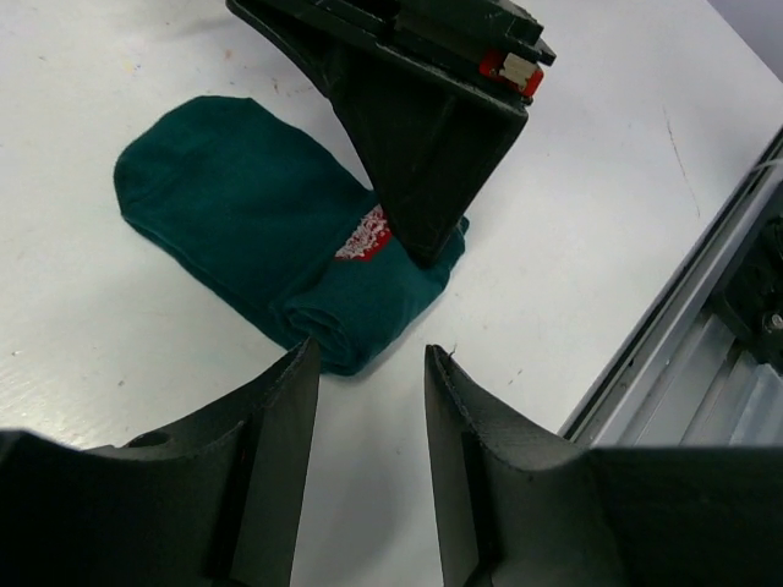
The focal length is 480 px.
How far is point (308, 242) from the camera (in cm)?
21.1
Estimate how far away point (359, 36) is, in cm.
14.2
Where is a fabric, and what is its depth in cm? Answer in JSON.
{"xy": [229, 188], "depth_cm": 20.6}
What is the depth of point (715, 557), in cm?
3.0
